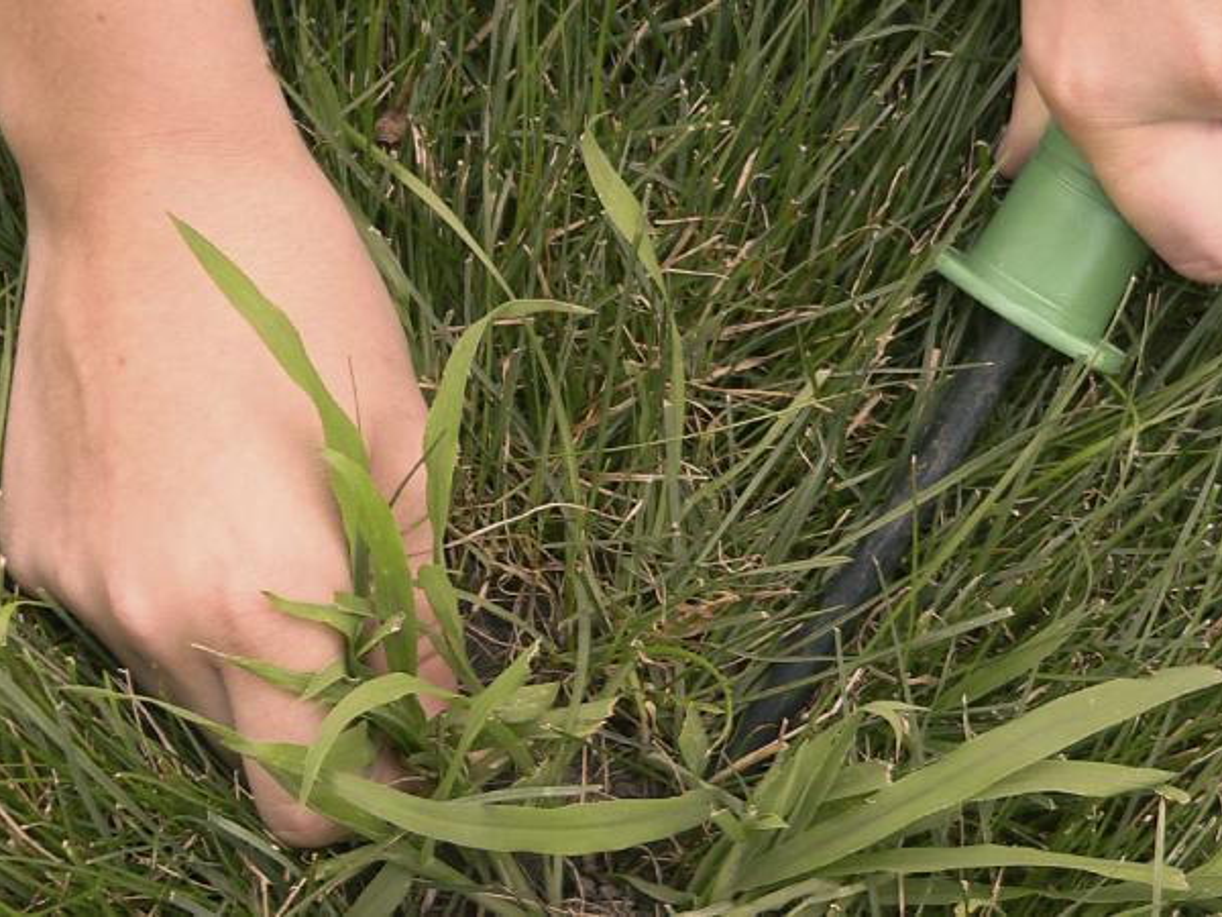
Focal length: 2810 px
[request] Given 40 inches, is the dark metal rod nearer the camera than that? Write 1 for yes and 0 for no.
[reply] 1
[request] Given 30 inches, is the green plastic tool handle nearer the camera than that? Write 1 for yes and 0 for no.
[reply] 1
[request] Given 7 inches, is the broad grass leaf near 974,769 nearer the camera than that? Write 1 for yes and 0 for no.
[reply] 0
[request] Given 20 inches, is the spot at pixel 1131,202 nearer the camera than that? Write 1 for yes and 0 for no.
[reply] 1
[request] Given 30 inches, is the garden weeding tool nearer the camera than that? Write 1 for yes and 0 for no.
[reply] 1
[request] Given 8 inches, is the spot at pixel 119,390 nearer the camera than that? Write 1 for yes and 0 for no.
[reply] 0
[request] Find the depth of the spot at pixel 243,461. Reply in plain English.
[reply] The z-distance from the camera to the spot at pixel 243,461 is 15.8 inches.
